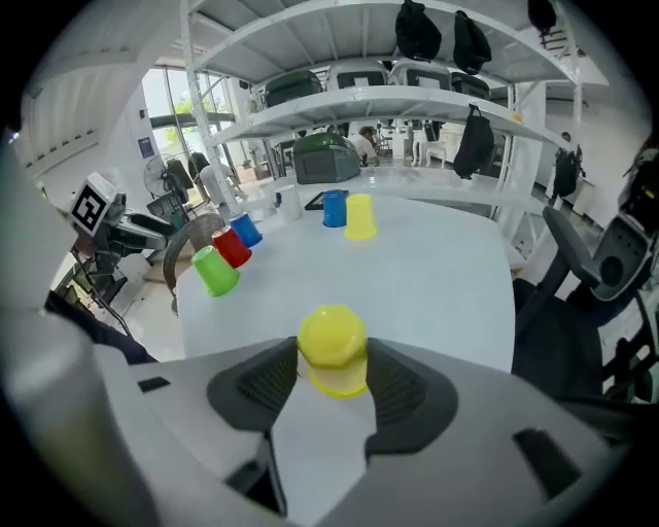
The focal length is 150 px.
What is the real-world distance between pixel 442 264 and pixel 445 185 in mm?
610

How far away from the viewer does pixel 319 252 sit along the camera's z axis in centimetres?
30.3

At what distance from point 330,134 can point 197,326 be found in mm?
842

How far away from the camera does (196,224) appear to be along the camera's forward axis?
2.455 feet

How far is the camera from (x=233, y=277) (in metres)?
0.266

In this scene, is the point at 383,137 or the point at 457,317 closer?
the point at 457,317

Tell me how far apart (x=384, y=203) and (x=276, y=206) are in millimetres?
317

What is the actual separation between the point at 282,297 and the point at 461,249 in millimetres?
329

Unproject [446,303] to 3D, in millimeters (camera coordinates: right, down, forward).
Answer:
(148, 52, 175)

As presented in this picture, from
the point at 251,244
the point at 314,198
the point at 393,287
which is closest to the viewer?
the point at 393,287

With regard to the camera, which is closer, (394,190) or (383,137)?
(394,190)

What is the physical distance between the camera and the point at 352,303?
0.672 feet

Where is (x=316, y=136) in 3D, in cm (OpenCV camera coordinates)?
(-8.1, -61.1, 61.9)

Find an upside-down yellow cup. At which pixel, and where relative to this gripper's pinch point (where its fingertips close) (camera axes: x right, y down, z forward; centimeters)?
(332, 350), offset (0.6, 0.1, -1.7)

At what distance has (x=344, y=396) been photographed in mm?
116

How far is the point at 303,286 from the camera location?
0.791ft

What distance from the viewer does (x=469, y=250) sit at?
23.6cm

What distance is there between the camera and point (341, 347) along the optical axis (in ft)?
0.296
